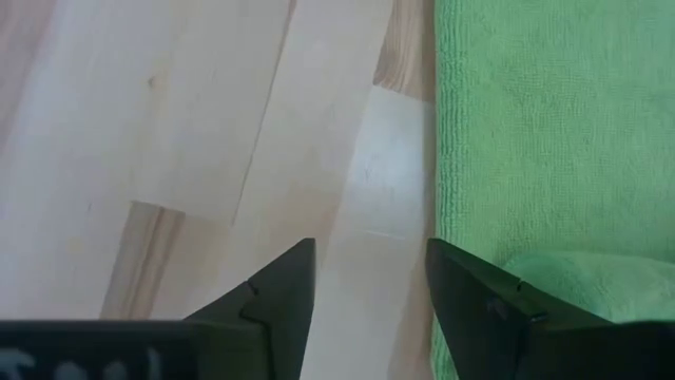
The axial distance from the jaws to the lime green towel at <556, 96> is 9 cm.
For alignment with the lime green towel at <556, 96>, the direction of travel is right.
For the arm to point straight at the lime green towel at <556, 96>, its up/down shift in the gripper's own frame is 4 cm up.
